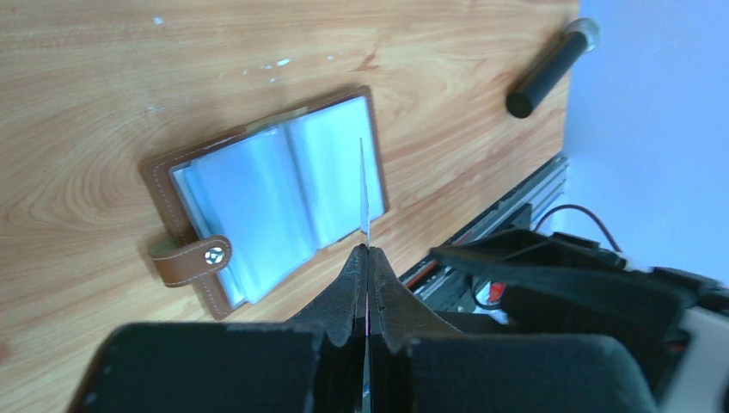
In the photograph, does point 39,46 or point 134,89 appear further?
point 134,89

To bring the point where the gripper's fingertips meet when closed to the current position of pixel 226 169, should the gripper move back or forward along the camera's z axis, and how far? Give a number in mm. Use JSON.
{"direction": "forward", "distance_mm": 51}

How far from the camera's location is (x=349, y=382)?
0.166ft

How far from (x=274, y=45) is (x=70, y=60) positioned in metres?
0.101

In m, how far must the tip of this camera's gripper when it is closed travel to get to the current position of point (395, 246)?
0.211

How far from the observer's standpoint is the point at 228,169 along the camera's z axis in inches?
7.91

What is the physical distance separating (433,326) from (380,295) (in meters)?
0.022

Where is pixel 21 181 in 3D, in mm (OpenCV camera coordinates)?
(-142, -11, 149)

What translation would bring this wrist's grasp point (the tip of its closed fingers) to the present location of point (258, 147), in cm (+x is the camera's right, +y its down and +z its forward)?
(-6.3, -5.3, 6.3)

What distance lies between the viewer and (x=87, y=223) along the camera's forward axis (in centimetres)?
16.8

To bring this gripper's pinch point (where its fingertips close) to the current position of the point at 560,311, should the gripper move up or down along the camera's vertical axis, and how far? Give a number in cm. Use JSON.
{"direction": "down", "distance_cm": 4.4}

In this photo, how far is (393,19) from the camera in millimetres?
285

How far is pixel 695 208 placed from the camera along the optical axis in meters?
0.627

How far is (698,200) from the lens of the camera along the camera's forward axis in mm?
619

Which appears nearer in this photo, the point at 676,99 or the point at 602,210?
the point at 676,99

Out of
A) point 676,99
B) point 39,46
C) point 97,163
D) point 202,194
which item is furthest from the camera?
point 676,99

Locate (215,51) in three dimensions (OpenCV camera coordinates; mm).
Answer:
(-82, -83, 193)

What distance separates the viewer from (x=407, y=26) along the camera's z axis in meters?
0.300

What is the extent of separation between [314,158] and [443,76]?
0.584 feet

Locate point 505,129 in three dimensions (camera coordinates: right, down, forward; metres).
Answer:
(0.175, -0.105, 0.484)

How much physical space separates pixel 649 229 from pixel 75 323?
83.5 cm

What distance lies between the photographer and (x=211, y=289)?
0.698 feet

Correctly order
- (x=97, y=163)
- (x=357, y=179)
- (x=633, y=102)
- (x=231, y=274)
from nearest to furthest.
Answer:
(x=97, y=163)
(x=231, y=274)
(x=357, y=179)
(x=633, y=102)

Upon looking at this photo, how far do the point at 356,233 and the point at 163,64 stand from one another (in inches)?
7.15

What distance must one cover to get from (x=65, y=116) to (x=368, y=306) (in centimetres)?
15.7

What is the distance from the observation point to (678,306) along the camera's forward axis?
171 millimetres

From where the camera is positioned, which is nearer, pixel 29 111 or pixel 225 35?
pixel 29 111
